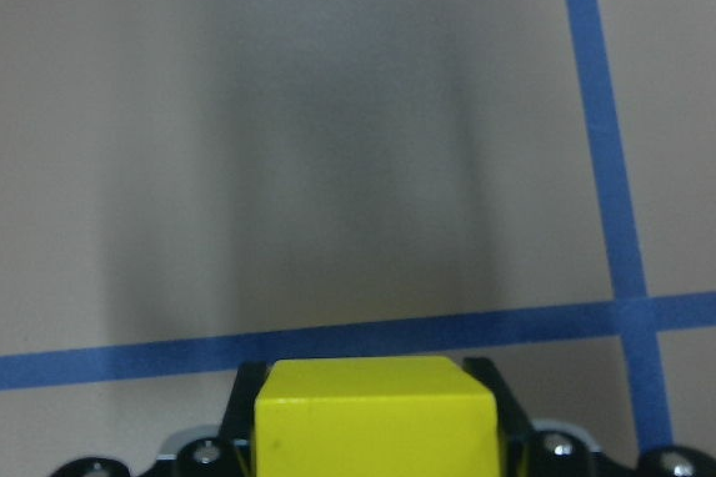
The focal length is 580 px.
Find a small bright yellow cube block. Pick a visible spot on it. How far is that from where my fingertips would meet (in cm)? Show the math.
Where the fingertips would meet: pixel (364, 391), depth ≈ 16.0 cm
Small bright yellow cube block: pixel (343, 418), depth ≈ 12.3 cm
Forward = object depth - fingertip depth = 12.3 - 16.0 = -3.7 cm
Right of the fingertips ≈ -0.7 cm
Down from the fingertips ≈ -0.7 cm
Distance = sqrt(forward^2 + right^2 + down^2) = sqrt((-3.7)^2 + (-0.7)^2 + (-0.7)^2) = 3.8 cm
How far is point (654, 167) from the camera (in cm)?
17.6
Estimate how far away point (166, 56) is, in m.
0.19
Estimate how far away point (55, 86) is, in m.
0.19
